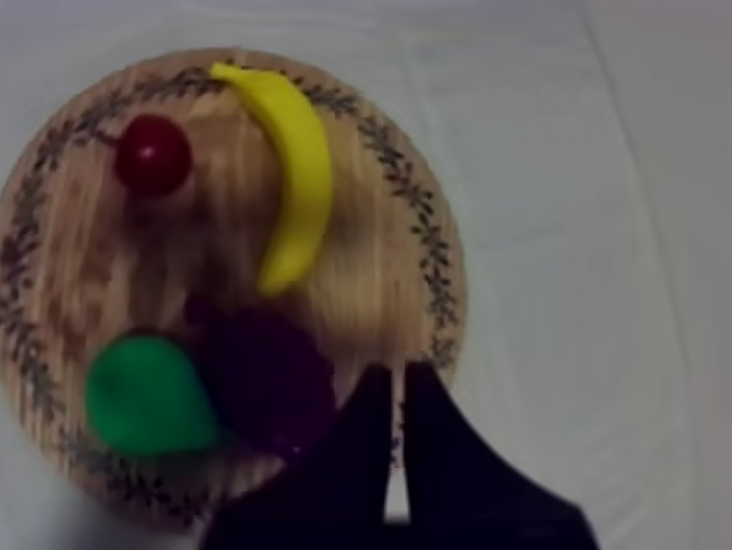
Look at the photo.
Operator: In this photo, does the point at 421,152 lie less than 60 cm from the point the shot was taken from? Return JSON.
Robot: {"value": true}
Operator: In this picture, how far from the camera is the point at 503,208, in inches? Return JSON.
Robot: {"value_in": 16.0}
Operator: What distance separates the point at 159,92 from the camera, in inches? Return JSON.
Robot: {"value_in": 13.0}
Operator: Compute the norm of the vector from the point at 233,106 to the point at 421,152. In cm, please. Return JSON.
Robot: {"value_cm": 13.4}
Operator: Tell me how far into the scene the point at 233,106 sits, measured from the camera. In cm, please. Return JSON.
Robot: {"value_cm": 34.5}
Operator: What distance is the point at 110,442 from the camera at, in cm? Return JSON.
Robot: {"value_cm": 26.6}
